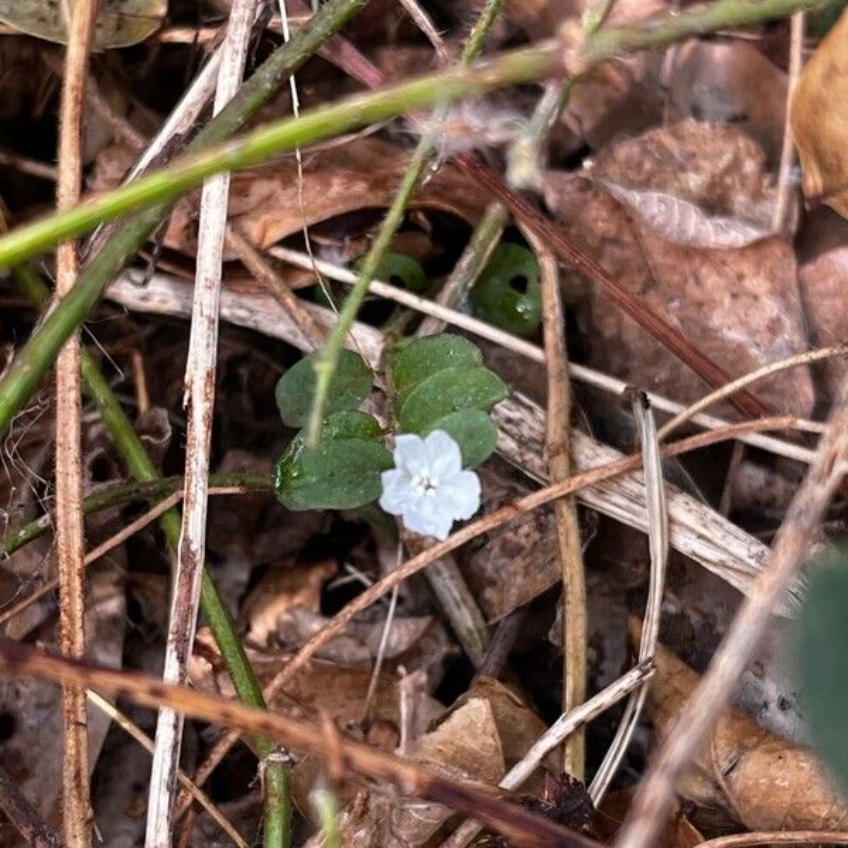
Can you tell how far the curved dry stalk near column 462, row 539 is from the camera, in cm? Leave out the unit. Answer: 19.6
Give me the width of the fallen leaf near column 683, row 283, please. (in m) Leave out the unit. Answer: 0.029
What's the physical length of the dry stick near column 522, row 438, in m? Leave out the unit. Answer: 0.082
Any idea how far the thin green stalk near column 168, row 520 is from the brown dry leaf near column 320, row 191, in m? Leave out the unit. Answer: 0.045
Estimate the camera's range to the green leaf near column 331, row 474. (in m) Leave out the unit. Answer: 0.189
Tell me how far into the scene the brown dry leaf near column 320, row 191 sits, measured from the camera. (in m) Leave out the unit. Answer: 0.215
